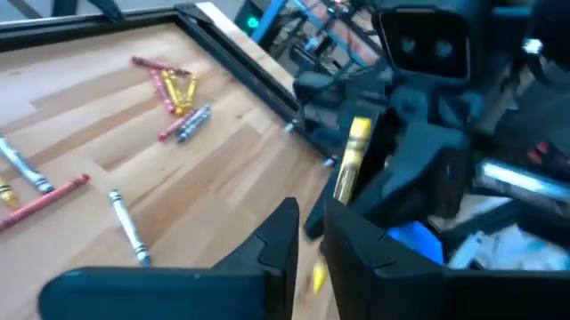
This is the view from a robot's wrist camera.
Prompt: To swap the yellow crayon near (361,128) and the grey crayon near (141,252), which way should someone at the camera slide the grey crayon near (141,252), right or left?
Response: right

Prompt: Assuming they are the same real size, which would fill less of this camera's frame, the grey crayon near (141,252) or the yellow crayon near (361,128)?
Response: the grey crayon

Prompt: Sweeping upward from the bottom border of the picture, would the yellow crayon near (361,128) be reached before the pink-red crayon near (66,189)?
Response: no

Prompt: Facing the camera, which way do I nudge the yellow crayon near (361,128) so it gets nearer the pink-red crayon near (66,189), my right or left?
Response: right

Prompt: Under the convention that brightness falls off with distance from the lens in a depth image, which object shows up more brightly, the yellow crayon near (361,128) or the pink-red crayon near (66,189)?
Response: the yellow crayon

Prompt: If the robot kept only the left half of the image, would the pink-red crayon near (66,189) still be visible?
Response: yes

